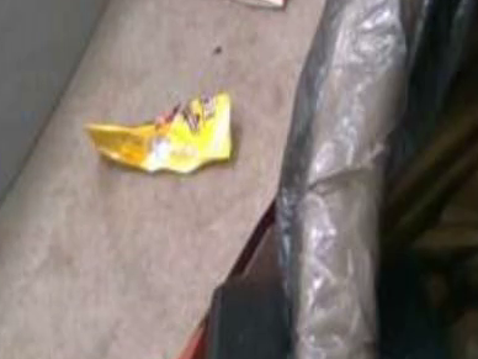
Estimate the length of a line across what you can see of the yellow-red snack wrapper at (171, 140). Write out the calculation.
True size ~ 17.7 cm
Opposite edges: (107, 156), (229, 126)
Size in pixels = sqrt((229 - 107)**2 + (156 - 126)**2) = 126 px
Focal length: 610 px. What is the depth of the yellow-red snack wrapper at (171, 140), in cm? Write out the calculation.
Distance from the camera = focal length * true size / size in pixels = 610 * 17.7 / 126 = 85.7 cm
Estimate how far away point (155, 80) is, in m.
0.951
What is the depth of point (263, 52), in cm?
93.6
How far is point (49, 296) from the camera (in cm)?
78.4
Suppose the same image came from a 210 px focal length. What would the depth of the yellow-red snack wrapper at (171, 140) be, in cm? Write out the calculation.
Distance from the camera = focal length * true size / size in pixels = 210 * 17.7 / 126 = 29.5 cm
